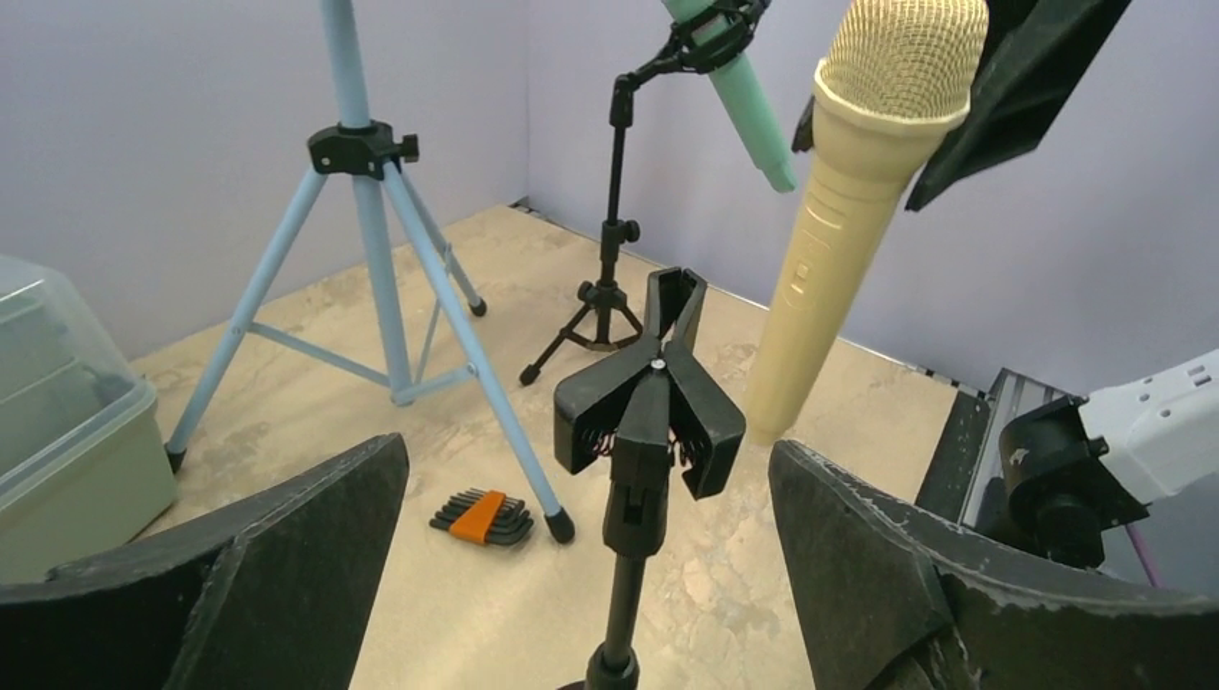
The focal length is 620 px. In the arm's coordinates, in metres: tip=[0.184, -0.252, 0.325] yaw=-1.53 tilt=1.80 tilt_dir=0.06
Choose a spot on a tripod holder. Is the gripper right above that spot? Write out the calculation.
Tripod holder: at (646, 413)
Going straight down, the gripper lands: below the image
Gap right in the image ~ 0.016 m
Gap up in the image ~ 0.017 m
Image right, in the arm's axes = (cos(yaw), sin(yaw)) = (cos(-1.53), sin(-1.53)) = (0.041, -0.999)
Image up, in the arm's axes = (-sin(yaw), cos(yaw)) = (0.999, 0.041)
Move = gap right * image right + gap up * image up = 0.016 * (0.041, -0.999) + 0.017 * (0.999, 0.041) = (0.018, -0.015) m
New position = tip + move = (0.184, -0.252) + (0.018, -0.015) = (0.202, -0.267) m
Distance to move = sqrt(0.018**2 + (-0.015)**2) = 0.023 m
Lined up (within 0.02 m)? 0.023 >= 0.02, so no
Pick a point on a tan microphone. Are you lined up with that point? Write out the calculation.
Tan microphone: at (894, 72)
Going straight down, the gripper lands: below the image
Gap right in the image ~ 0.087 m
Gap up in the image ~ 0.091 m
Image right, in the arm's axes = (cos(yaw), sin(yaw)) = (cos(-1.53), sin(-1.53)) = (0.041, -0.999)
Image up, in the arm's axes = (-sin(yaw), cos(yaw)) = (0.999, 0.041)
Move = gap right * image right + gap up * image up = 0.087 * (0.041, -0.999) + 0.091 * (0.999, 0.041) = (0.094, -0.083) m
New position = tip + move = (0.184, -0.252) + (0.094, -0.083) = (0.278, -0.335) m
Distance to move = sqrt(0.094**2 + (-0.083)**2) = 0.125 m
Lined up (within 0.02 m)? 0.125 >= 0.02, so no
